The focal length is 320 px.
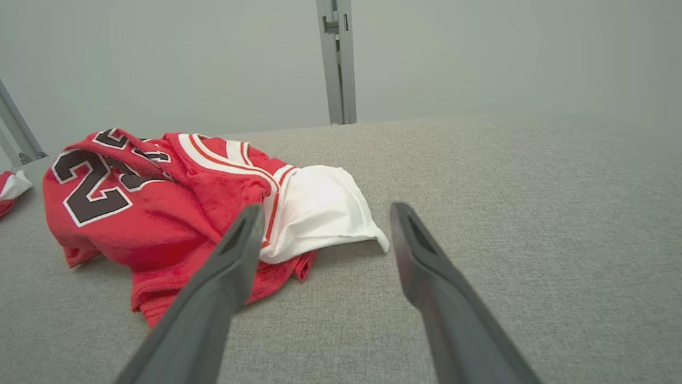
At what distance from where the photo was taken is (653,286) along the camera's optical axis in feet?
0.742

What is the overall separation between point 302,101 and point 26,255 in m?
0.670

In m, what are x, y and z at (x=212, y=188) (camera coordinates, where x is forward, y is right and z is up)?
(0.252, -0.105, 0.003)

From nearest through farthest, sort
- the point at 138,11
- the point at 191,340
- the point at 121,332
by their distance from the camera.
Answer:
the point at 191,340 < the point at 121,332 < the point at 138,11

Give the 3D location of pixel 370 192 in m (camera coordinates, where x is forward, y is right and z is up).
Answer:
(0.330, 0.030, 0.000)

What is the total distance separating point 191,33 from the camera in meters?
0.760

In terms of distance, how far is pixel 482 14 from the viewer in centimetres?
71.3

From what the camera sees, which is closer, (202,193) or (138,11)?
(202,193)

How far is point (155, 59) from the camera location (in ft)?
2.618

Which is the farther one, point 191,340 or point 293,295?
point 293,295

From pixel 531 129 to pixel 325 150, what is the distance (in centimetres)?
27.8

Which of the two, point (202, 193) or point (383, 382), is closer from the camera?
point (383, 382)

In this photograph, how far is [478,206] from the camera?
304 millimetres

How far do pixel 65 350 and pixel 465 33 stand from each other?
33.77 inches

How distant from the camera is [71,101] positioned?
0.867 metres

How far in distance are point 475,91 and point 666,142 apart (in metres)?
0.452

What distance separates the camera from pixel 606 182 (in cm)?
32.5

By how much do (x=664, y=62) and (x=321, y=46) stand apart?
786 mm

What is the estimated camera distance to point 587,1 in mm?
685

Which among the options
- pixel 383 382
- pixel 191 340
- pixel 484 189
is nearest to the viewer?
pixel 191 340

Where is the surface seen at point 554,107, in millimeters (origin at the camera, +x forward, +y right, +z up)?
(810, 524, 208)

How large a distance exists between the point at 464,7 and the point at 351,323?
0.744m

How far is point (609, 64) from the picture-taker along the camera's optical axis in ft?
2.465
